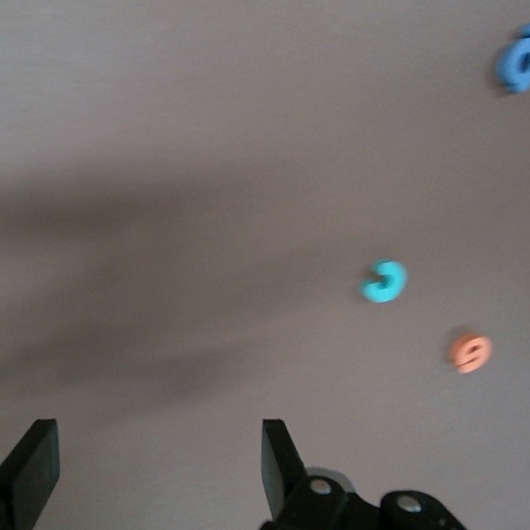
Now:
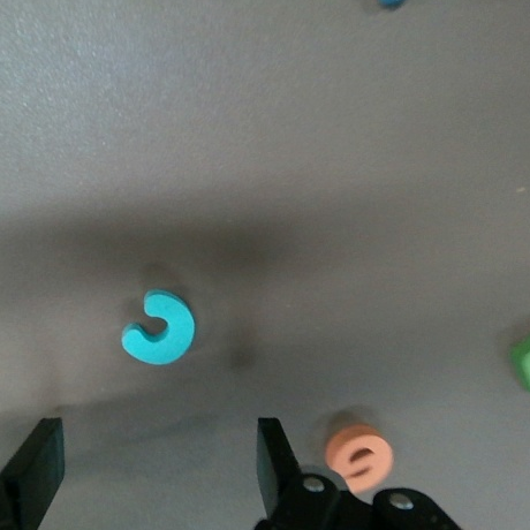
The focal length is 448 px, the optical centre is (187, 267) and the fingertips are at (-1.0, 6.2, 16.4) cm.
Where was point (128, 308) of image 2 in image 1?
[366, 270]
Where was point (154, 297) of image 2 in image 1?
[385, 264]
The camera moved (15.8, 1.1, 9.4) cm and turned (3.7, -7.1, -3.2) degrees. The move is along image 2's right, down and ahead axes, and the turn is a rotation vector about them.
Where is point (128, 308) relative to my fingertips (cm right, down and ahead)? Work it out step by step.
In image 1: (366, 270)
Lens distortion: small
Corrected for the turn = (366, 270) rotated by (-3.7, 7.1, 3.2) degrees = (434, 312)
Disparity in x = 434 - 128 = 306 px
Pixels from centre = 434 - 187 = 247 px
Depth = (focal length * move right - pixels from centre * move ahead) / disparity = (448 * 15.8 - 247 * 9.4) / 306 = (7078.4 - 2321.8) / 306 = 4756.6 / 306 = 15.5 cm
Right of the camera = (x - centre x) * depth / focal length = (128 - 187) * 15.5 / 448 = -2.0 cm
Down from the camera = (y - centre y) * depth / focal length = (308 - 267) * 15.5 / 448 = 1.4 cm
Offset = (right, down, depth) - fingertips = (-2.0, 1.4, 15.5) - (-1.0, 6.2, 16.4) = (-1.0, -4.8, -0.9) cm
Would closing now pinch that exact spot? no
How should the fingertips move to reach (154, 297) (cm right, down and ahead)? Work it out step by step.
In image 1: (385, 264)
Lens distortion: small
Corrected for the turn = (385, 264) rotated by (-3.7, 7.1, 3.2) degrees = (455, 307)
Disparity in x = 455 - 154 = 301 px
Pixels from centre = 455 - 187 = 268 px
Depth = (focal length * move right - pixels from centre * move ahead) / disparity = (448 * 15.8 - 268 * 9.4) / 301 = (7078.4 - 2519.2) / 301 = 4559.2 / 301 = 15.1 cm
Right of the camera = (x - centre x) * depth / focal length = (154 - 187) * 15.1 / 448 = -1.1 cm
Down from the camera = (y - centre y) * depth / focal length = (297 - 267) * 15.1 / 448 = 1.0 cm
Offset = (right, down, depth) - fingertips = (-1.1, 1.0, 15.1) - (-1.0, 6.2, 16.4) = (-0.1, -5.2, -1.3) cm
Would closing now pinch that exact spot? no
